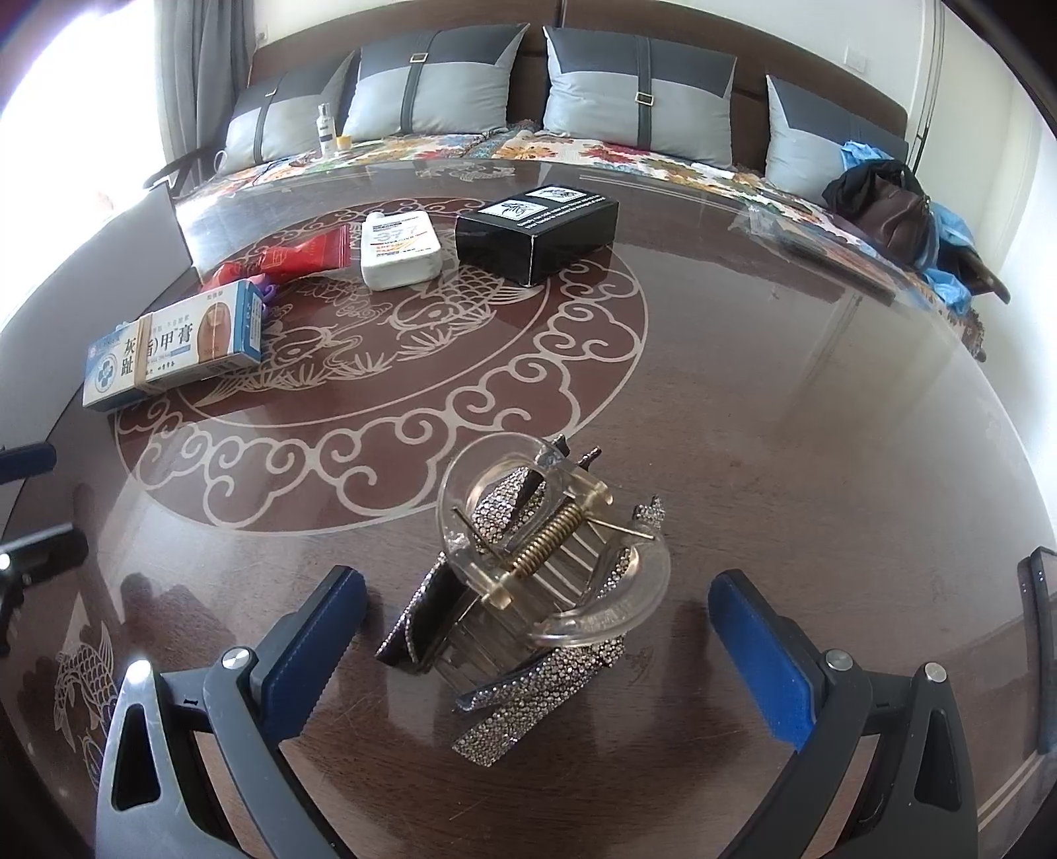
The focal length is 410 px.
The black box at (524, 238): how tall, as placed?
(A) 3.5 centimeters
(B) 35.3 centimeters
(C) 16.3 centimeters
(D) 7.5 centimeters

A

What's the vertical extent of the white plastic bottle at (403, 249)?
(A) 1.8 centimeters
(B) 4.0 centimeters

A

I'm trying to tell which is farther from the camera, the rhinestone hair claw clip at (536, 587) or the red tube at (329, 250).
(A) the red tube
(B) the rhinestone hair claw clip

A

